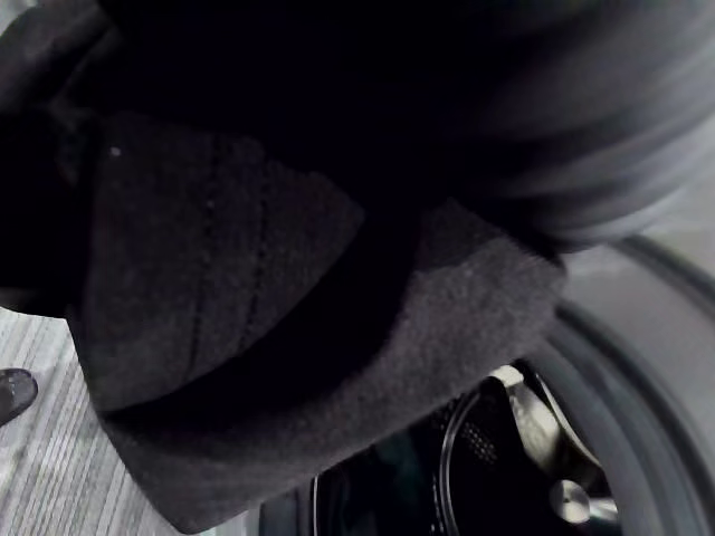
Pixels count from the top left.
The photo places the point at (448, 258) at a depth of 7 centimeters.
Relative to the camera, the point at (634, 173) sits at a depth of 8 centimeters.
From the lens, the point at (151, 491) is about 8 centimeters away.
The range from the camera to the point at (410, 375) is 7 centimeters.
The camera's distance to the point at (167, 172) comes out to 6 centimeters.
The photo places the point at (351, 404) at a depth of 7 centimeters.
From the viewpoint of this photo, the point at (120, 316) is 7 centimeters away.
